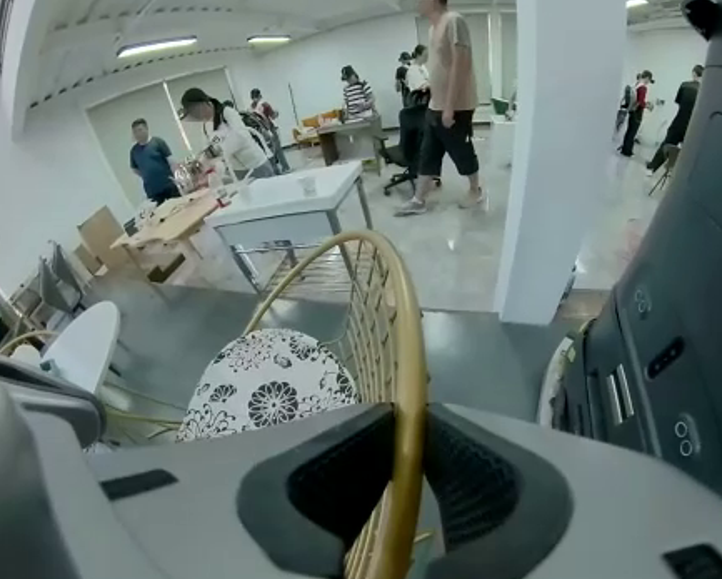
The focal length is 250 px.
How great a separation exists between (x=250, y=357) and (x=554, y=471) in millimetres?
513

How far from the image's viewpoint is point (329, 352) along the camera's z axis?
16.88 inches

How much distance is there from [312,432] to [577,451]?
84 millimetres

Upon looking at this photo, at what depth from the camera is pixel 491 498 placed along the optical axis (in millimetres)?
59

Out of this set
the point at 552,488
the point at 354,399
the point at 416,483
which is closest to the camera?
the point at 552,488

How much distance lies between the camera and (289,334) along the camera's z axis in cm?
47.4

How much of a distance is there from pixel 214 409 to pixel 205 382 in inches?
2.44

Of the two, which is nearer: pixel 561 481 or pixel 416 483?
pixel 561 481

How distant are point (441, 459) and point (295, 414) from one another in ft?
1.220

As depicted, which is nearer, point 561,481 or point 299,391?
point 561,481

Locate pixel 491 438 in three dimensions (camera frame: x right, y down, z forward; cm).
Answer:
(4.1, 5.0, 6.9)

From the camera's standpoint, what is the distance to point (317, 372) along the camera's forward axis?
0.425m

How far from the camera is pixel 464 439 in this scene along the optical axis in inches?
2.98

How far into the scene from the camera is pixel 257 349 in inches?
18.93

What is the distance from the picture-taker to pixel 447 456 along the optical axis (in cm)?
8.4

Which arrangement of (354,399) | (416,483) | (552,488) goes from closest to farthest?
(552,488)
(416,483)
(354,399)

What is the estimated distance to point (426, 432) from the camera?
3.90 inches

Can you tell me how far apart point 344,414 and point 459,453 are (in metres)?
0.046

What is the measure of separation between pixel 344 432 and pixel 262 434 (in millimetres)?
27

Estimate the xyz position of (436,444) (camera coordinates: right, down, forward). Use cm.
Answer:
(2.9, 6.5, 9.3)

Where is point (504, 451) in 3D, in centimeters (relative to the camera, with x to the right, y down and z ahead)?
(4.1, 5.0, 6.1)

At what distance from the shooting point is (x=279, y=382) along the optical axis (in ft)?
1.457

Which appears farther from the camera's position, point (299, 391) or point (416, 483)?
point (299, 391)
